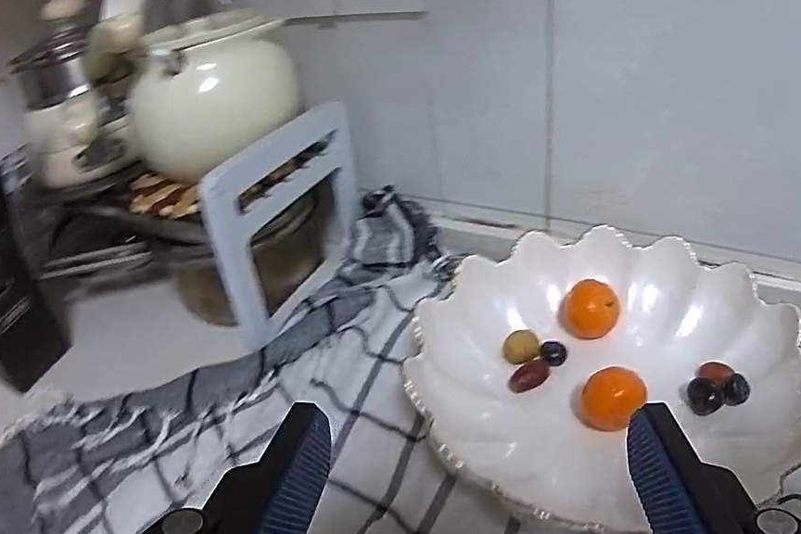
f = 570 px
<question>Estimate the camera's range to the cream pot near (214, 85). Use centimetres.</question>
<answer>approx. 39.2 cm</answer>
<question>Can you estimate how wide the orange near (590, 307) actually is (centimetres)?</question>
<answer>approx. 4.6 cm</answer>
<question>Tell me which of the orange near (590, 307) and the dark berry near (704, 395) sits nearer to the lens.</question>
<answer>the dark berry</answer>
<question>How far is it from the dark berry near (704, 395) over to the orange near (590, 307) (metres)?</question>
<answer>approx. 0.112 m</answer>
